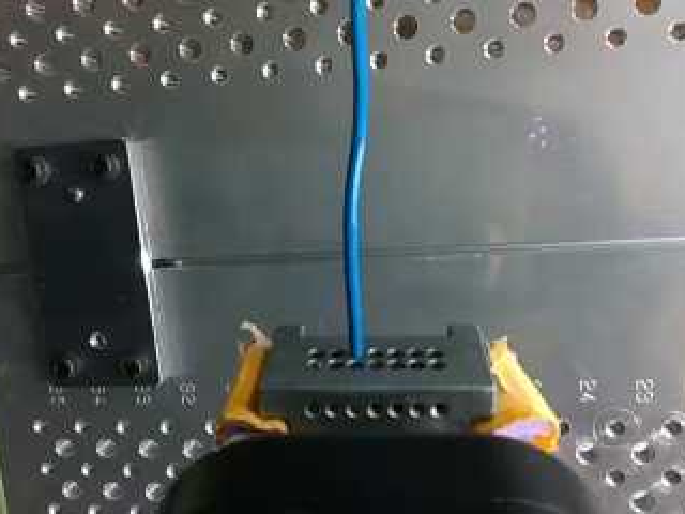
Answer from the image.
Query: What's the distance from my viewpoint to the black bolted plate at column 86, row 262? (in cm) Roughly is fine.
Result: Roughly 26 centimeters.
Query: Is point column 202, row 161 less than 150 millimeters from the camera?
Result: No.
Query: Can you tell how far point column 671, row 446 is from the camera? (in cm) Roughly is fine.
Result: Roughly 24 centimeters.
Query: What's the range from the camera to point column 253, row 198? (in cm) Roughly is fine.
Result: Roughly 25 centimeters.
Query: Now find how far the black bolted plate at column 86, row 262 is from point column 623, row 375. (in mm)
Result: Roughly 213 millimeters.
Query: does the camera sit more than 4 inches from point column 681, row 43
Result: Yes.
